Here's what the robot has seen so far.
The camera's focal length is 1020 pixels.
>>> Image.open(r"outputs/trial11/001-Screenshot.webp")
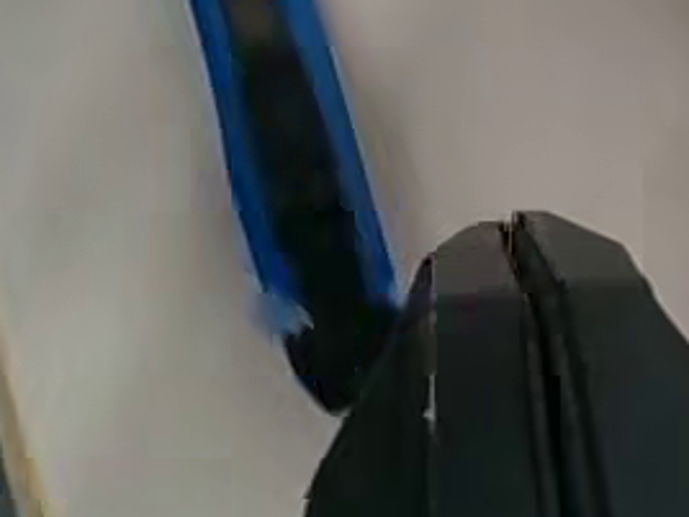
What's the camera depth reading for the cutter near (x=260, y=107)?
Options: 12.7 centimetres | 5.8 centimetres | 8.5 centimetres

12.7 centimetres

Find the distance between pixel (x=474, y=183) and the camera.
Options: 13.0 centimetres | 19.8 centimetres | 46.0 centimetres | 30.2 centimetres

13.0 centimetres

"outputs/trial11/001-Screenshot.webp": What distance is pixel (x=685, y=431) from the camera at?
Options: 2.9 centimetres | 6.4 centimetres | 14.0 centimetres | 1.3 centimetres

6.4 centimetres

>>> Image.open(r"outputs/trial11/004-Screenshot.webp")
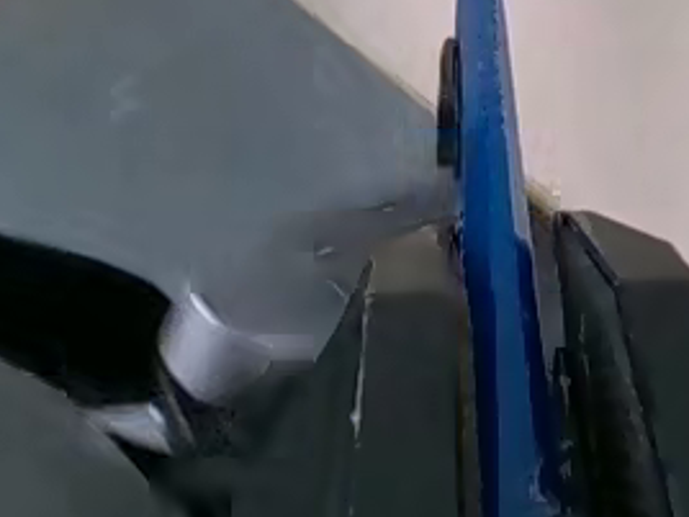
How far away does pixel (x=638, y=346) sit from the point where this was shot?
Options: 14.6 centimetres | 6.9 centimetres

6.9 centimetres

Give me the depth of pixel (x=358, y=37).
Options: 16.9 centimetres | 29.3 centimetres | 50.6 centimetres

29.3 centimetres

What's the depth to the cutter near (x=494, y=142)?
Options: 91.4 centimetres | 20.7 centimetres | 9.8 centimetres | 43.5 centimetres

9.8 centimetres

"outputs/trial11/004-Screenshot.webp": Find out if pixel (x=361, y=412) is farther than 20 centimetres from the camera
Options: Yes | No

No

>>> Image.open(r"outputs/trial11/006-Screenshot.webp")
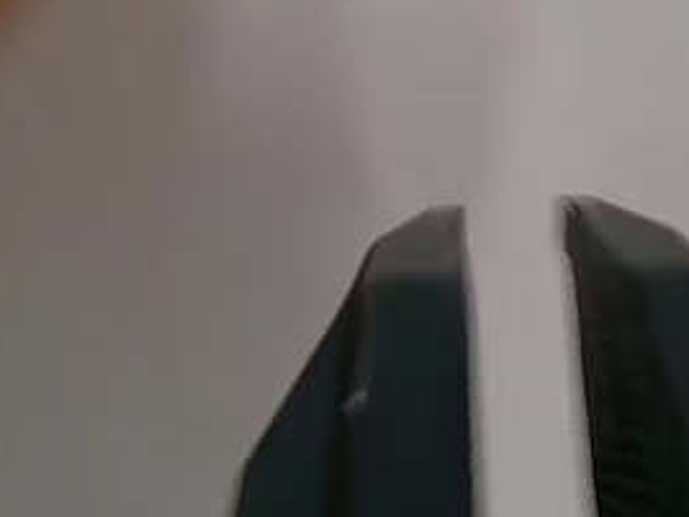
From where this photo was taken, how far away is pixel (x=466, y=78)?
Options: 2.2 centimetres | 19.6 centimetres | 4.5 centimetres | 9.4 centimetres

19.6 centimetres

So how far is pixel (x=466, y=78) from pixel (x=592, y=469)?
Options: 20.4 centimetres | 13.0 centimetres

13.0 centimetres

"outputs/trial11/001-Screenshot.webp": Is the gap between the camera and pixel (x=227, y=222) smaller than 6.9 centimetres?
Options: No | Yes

No

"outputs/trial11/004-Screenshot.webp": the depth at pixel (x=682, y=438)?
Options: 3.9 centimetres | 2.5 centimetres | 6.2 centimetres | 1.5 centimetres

6.2 centimetres

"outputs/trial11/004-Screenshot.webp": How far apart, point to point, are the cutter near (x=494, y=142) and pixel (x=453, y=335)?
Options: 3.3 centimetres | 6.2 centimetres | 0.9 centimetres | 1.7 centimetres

3.3 centimetres

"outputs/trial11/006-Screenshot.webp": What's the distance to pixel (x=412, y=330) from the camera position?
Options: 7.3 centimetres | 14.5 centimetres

7.3 centimetres

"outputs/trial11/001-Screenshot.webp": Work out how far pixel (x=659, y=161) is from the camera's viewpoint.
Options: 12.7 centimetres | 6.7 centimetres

12.7 centimetres

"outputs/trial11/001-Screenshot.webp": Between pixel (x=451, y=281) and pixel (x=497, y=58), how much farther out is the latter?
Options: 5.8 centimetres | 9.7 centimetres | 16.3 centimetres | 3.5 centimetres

5.8 centimetres

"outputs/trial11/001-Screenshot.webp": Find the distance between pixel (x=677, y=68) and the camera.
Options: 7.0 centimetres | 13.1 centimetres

13.1 centimetres

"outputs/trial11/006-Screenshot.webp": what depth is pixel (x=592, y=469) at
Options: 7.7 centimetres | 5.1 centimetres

7.7 centimetres

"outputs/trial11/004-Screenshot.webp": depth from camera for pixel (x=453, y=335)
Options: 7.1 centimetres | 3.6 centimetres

7.1 centimetres

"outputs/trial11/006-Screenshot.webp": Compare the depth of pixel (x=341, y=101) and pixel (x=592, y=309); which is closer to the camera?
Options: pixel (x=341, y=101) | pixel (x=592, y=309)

pixel (x=592, y=309)

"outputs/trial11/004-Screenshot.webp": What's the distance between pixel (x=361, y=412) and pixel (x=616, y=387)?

1.8 centimetres

